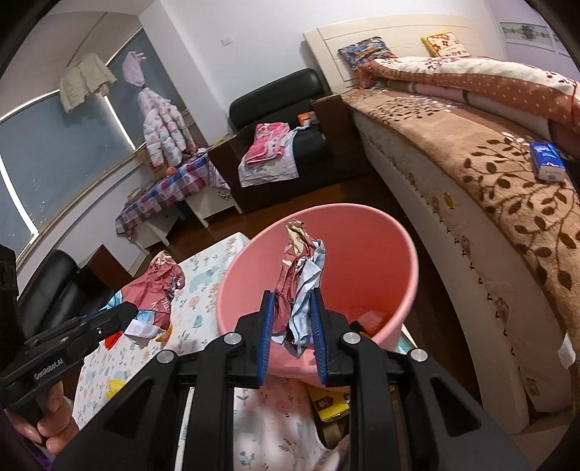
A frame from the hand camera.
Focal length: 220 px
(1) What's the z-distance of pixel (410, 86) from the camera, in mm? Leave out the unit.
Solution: 726
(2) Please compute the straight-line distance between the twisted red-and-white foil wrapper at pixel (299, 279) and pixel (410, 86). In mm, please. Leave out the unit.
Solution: 1079
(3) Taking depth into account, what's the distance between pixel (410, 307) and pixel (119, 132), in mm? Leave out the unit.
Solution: 2958
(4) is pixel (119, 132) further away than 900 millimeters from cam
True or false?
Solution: true
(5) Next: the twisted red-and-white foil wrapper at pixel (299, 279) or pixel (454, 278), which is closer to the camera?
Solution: twisted red-and-white foil wrapper at pixel (299, 279)
